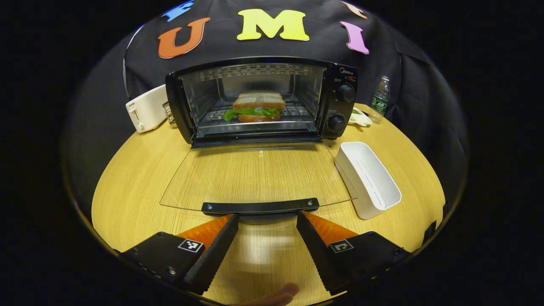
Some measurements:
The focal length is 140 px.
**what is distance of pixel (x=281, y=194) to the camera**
19.3cm

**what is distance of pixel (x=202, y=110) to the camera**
25.4cm

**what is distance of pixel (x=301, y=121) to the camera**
25.5cm

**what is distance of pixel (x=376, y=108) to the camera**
32.8cm

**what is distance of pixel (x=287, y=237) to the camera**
14.2cm

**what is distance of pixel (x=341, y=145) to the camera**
21.9cm

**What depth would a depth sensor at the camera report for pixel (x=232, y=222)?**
12.2cm

